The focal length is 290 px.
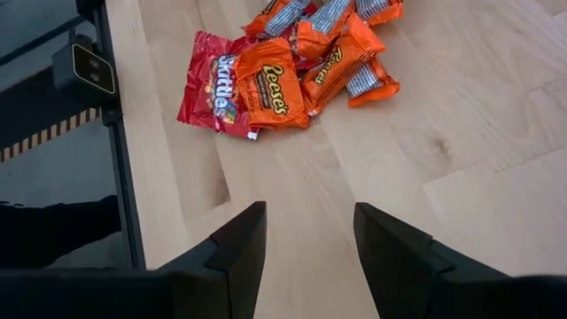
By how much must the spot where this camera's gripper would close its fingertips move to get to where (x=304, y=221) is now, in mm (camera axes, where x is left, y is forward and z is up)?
(-4, 118, -29)

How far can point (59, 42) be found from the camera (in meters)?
1.641

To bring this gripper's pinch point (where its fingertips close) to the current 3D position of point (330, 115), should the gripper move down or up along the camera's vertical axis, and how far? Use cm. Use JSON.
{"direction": "up", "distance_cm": 5.7}

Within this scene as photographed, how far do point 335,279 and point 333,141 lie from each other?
107 millimetres

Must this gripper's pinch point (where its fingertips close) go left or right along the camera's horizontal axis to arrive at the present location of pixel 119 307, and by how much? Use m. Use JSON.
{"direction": "left", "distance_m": 0.031}

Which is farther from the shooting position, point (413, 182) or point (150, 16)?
point (150, 16)

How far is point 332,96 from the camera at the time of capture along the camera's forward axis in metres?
0.238

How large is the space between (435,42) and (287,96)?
129 millimetres

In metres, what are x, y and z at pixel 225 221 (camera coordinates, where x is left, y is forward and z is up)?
(0.052, 0.244, -0.051)

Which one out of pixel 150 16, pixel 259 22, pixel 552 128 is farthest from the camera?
pixel 150 16

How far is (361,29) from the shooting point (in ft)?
0.724

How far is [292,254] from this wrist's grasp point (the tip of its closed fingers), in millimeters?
126

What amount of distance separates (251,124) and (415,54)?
5.83 inches

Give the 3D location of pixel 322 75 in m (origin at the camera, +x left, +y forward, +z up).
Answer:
(-0.029, 0.226, 0.068)

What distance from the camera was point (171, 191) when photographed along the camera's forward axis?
0.264m

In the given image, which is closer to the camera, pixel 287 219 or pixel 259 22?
pixel 287 219

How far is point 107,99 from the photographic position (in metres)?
0.291

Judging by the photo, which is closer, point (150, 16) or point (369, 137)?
point (369, 137)

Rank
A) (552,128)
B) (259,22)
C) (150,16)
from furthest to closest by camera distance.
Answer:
(150,16) > (259,22) > (552,128)

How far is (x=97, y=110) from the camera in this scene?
308mm

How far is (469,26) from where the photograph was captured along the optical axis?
0.229 meters

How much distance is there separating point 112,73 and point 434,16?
32.0 centimetres

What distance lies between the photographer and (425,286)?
0.061 metres

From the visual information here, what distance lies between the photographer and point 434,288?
0.191 ft

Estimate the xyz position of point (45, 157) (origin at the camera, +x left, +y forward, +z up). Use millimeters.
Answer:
(1185, 1390, 20)

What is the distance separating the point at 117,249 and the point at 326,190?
0.206 m

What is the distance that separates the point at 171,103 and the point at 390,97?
0.209 meters
